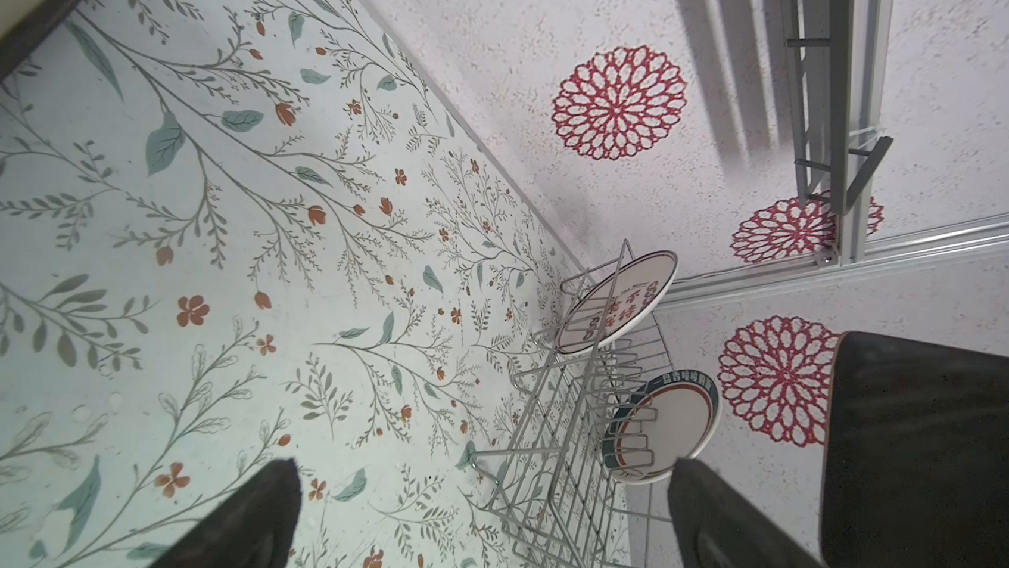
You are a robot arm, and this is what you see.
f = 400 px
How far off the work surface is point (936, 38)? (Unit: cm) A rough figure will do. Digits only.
47
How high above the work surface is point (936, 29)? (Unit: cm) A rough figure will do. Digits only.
47
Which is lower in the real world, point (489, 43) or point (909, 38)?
point (489, 43)
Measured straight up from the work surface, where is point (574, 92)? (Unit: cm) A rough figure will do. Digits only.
12
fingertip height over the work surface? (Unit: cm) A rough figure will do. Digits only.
20
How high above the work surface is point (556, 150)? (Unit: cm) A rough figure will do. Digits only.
6
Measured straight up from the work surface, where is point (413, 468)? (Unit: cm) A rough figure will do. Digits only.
0
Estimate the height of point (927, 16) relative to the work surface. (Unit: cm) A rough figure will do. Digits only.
46
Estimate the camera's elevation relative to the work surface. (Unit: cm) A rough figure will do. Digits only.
26
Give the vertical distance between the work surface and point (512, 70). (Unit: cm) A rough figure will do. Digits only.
7
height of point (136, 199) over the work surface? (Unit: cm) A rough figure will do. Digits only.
0
